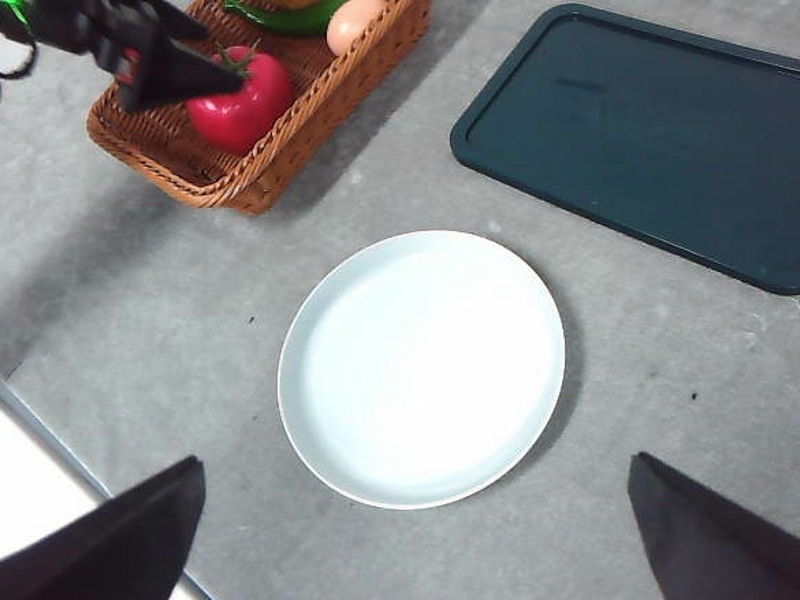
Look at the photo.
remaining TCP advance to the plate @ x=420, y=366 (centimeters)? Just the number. 25.6
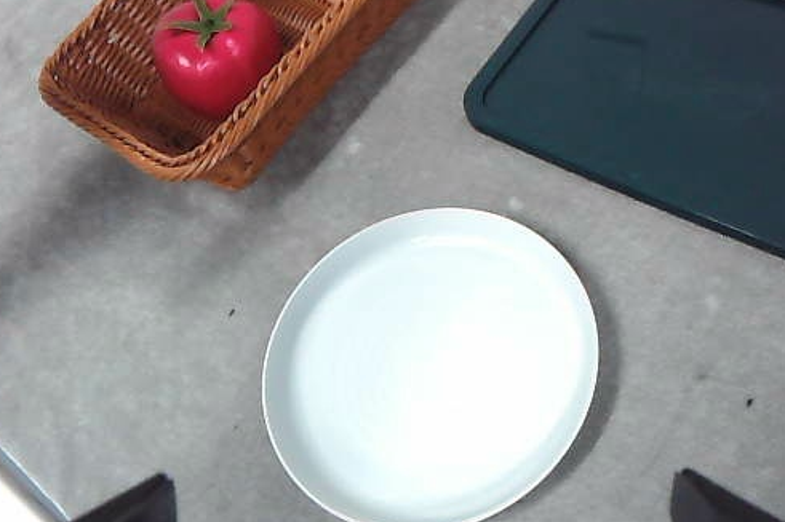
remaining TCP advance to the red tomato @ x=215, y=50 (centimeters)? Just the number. 38.8
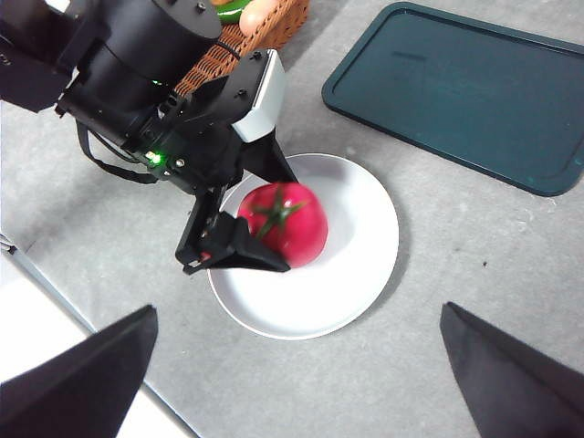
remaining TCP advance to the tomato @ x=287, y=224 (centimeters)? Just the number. 21.0
